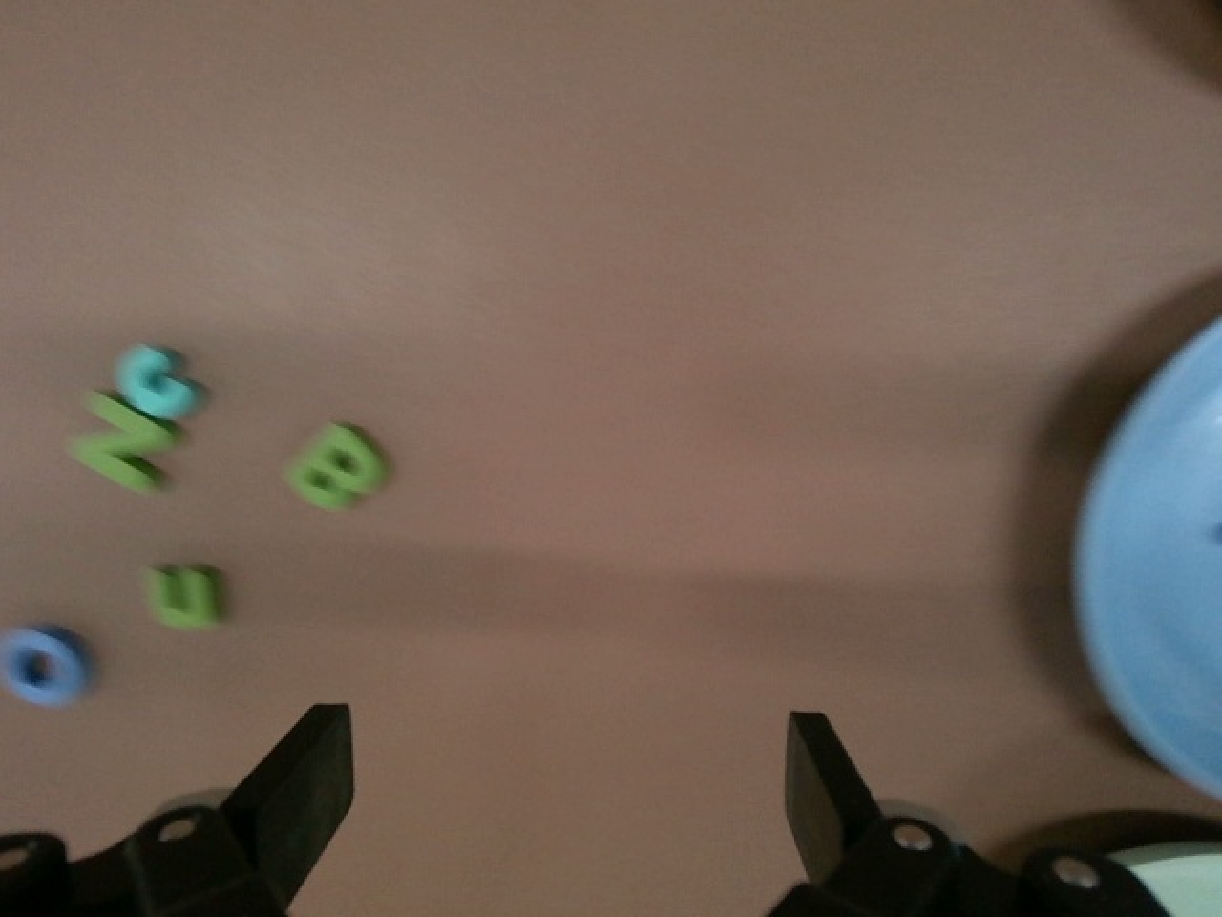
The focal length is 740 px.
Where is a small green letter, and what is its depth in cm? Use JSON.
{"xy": [340, 469], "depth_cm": 27.7}
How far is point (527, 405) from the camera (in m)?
0.27
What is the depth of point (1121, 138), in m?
0.24
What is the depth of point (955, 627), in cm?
27.4
